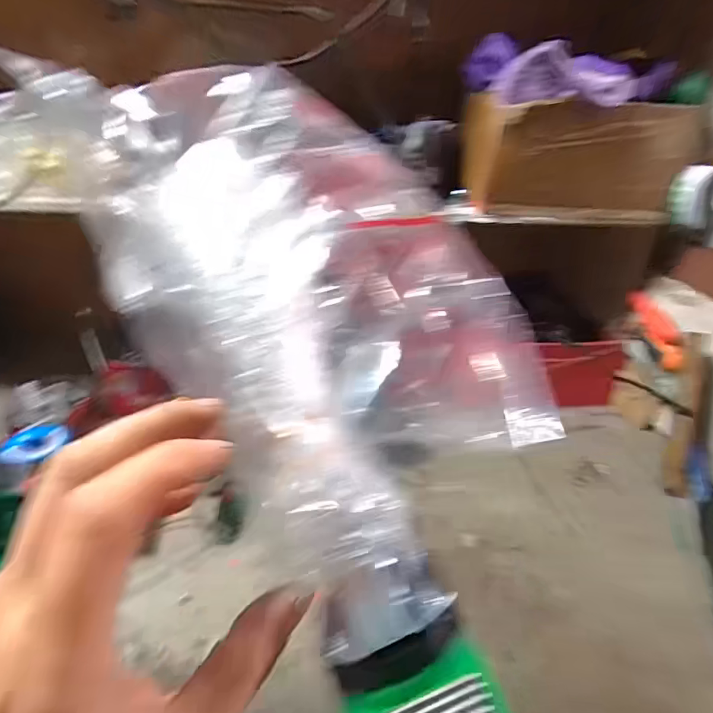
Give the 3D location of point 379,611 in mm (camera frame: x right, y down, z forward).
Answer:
(7, 82, 150)

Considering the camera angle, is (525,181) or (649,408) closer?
(525,181)

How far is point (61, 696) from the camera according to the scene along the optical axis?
109 mm

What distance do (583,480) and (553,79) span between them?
0.471 metres

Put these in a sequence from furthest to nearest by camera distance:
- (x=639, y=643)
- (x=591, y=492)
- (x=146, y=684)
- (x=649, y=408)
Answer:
(x=649, y=408), (x=591, y=492), (x=639, y=643), (x=146, y=684)

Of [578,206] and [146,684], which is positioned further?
[578,206]

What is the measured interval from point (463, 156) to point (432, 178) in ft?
0.154

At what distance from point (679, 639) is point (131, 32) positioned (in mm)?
788

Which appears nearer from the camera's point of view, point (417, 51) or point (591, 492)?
point (591, 492)

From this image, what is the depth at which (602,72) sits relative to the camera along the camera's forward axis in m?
0.526

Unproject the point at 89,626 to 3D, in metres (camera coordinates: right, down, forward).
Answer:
(-0.065, 0.066, 0.113)

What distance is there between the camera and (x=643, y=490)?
0.560 meters

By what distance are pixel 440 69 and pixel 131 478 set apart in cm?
85.0

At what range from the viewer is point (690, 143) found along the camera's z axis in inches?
21.03

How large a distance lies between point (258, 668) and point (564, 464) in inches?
22.94

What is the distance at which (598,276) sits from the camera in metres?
0.741

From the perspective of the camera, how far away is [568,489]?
22.75 inches

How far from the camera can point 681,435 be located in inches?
21.93

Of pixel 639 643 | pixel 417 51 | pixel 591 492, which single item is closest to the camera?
pixel 639 643

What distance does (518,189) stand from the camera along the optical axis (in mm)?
578

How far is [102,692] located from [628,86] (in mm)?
652

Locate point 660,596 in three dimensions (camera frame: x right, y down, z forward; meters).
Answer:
(0.296, 0.234, 0.452)

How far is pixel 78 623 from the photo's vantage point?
110 mm
